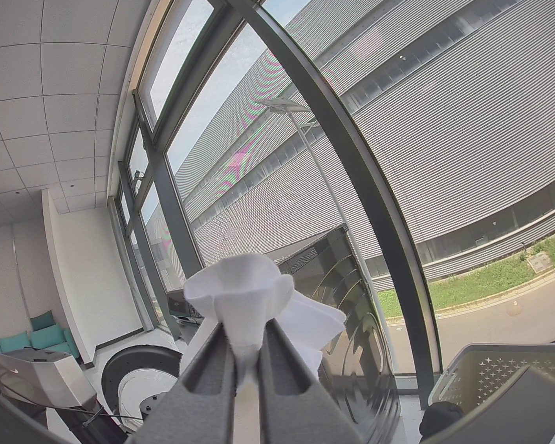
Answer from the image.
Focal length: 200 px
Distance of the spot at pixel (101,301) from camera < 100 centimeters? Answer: No.
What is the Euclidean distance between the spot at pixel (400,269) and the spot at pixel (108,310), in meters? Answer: 4.564 meters.
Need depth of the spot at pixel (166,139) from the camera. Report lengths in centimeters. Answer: 154.8 centimeters.
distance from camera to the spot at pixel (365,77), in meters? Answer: 0.618 meters.
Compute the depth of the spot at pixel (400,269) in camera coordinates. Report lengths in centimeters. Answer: 58.8 centimeters.
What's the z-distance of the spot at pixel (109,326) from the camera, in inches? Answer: 112.6 inches.
